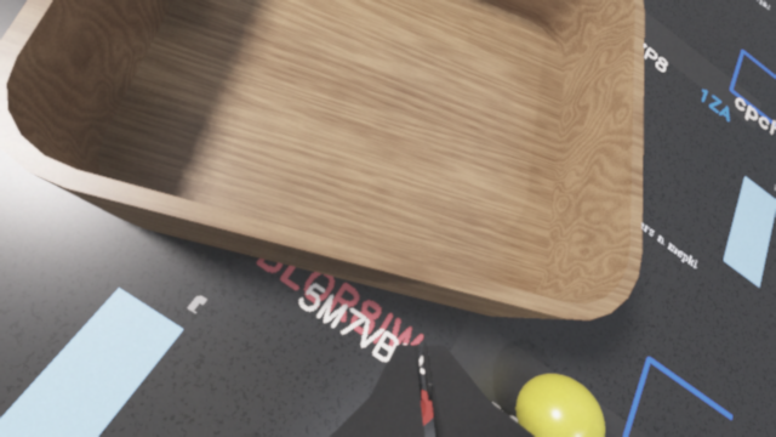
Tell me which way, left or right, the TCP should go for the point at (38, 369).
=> left
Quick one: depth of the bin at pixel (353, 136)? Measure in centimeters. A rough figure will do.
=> 22
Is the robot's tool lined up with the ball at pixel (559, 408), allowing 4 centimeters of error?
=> No
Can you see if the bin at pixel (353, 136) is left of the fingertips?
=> Yes
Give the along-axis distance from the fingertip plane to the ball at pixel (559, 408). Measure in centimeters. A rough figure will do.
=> 3
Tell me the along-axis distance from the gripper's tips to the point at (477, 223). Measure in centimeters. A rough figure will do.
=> 10
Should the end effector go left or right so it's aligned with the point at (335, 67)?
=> left
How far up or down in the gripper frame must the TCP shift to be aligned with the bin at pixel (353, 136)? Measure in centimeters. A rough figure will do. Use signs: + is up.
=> 8
